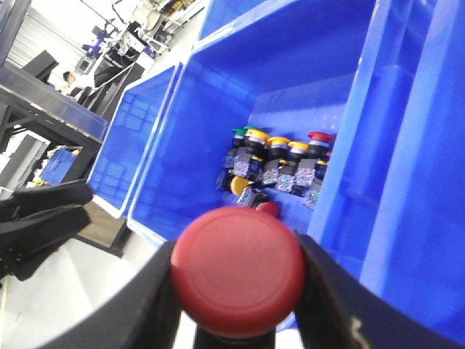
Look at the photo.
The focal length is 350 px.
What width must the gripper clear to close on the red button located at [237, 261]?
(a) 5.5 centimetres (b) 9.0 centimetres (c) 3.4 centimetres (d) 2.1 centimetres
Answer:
c
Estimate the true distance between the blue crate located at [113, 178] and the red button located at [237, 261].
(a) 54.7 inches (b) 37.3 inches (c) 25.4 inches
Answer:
b
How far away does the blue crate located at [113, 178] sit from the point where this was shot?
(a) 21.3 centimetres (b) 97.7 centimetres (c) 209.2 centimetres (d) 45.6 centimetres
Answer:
b
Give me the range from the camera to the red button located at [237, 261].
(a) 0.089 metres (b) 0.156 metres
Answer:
a
